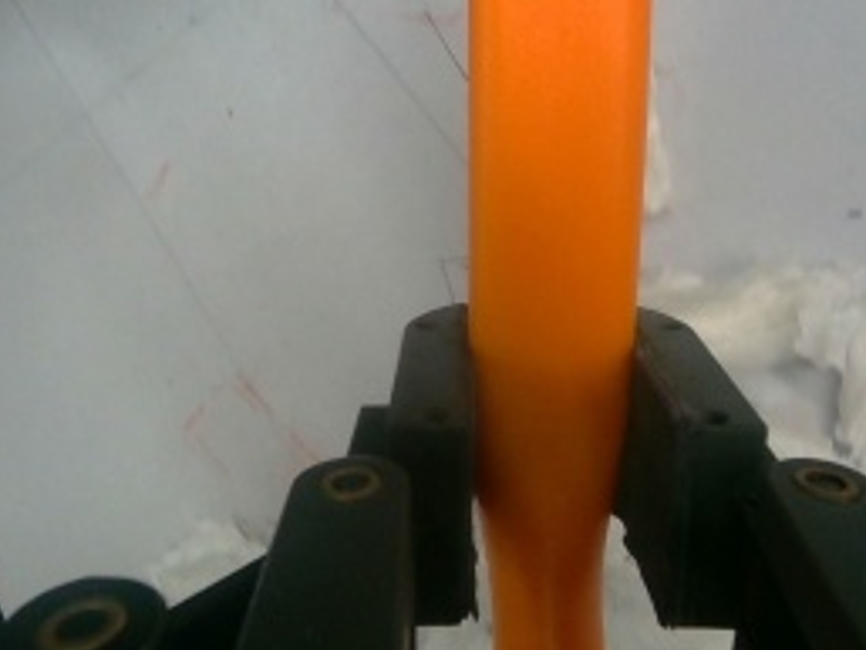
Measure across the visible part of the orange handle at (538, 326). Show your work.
Real span ~ 2.0 cm
Edges: (473, 326), (631, 326)
Span in pixels = 631 - 473 = 158 px
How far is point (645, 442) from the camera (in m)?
0.09
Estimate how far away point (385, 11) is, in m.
0.23
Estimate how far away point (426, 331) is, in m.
0.10
